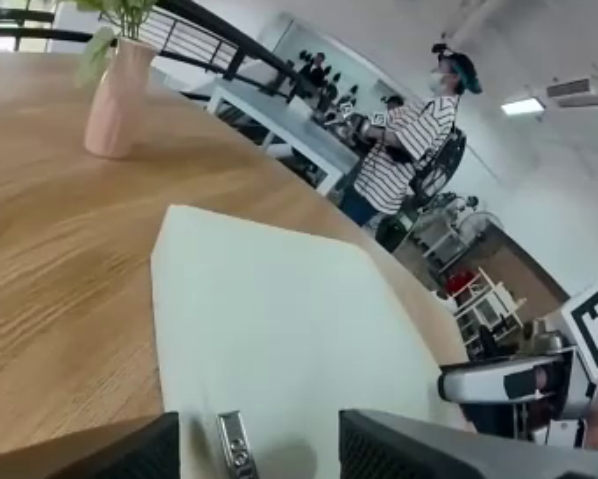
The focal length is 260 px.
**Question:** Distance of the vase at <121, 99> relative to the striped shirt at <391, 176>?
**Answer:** Roughly 1.371 m in a straight line.

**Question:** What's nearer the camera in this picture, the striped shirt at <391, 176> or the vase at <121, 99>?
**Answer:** Pretty sure it's the vase.

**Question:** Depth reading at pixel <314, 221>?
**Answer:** Estimated at 0.481 m.

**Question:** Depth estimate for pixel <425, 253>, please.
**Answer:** Its depth is about 5.232 m.

